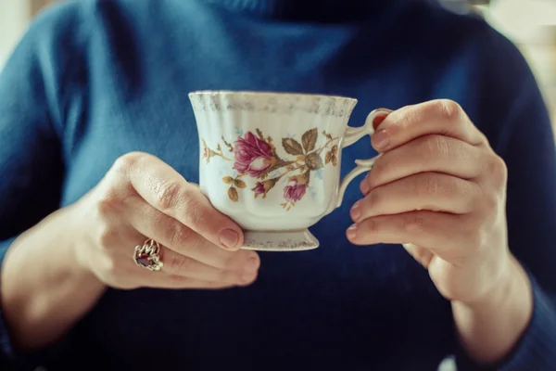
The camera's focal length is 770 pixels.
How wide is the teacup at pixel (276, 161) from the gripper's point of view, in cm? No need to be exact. about 9cm
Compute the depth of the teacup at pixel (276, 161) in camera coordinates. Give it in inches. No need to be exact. about 16in
